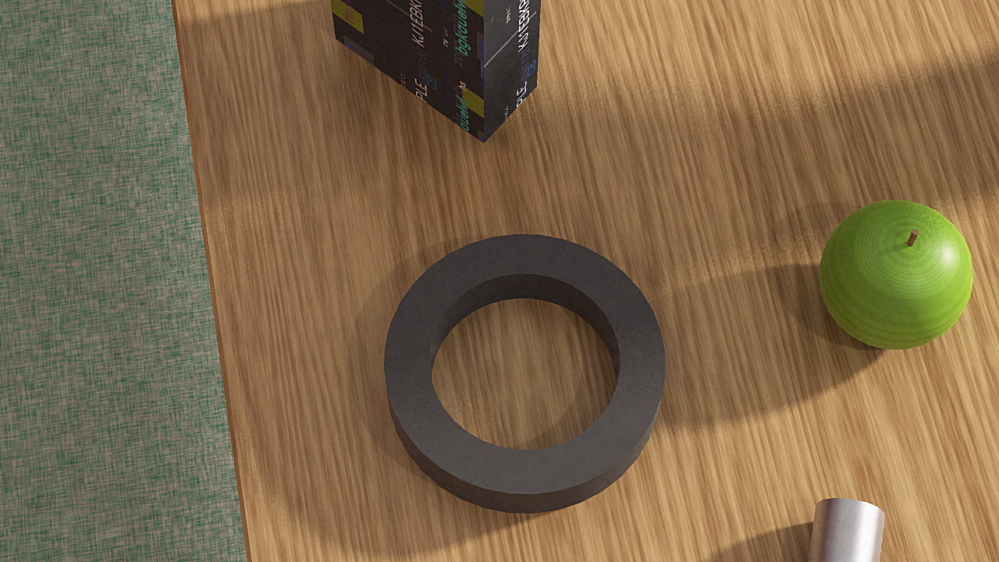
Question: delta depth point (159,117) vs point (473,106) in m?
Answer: 0.84 meters.

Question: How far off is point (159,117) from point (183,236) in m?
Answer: 0.12 meters.

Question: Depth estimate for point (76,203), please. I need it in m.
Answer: 1.56 meters.

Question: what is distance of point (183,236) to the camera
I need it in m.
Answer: 1.55 meters.

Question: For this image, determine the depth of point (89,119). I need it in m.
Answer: 1.60 meters.

